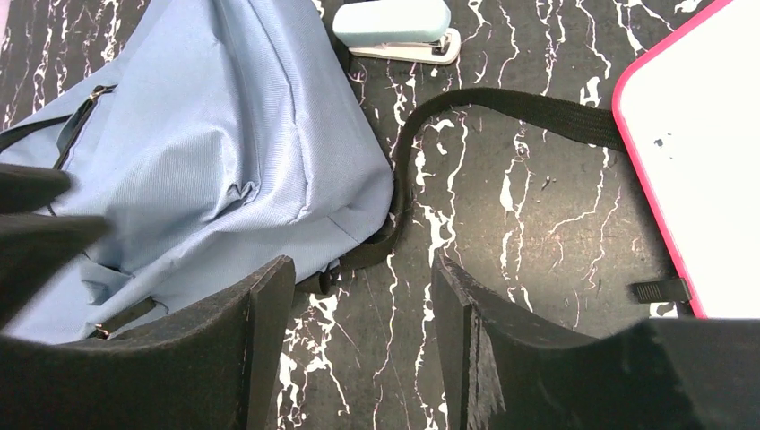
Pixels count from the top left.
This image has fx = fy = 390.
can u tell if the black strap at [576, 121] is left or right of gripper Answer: right
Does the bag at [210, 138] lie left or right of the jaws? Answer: left
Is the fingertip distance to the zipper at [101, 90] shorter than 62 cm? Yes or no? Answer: Yes.
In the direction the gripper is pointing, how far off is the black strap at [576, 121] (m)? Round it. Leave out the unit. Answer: 0.15
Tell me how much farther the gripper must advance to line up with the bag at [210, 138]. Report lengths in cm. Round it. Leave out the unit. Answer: 11
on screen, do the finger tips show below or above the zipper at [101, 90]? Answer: Below.
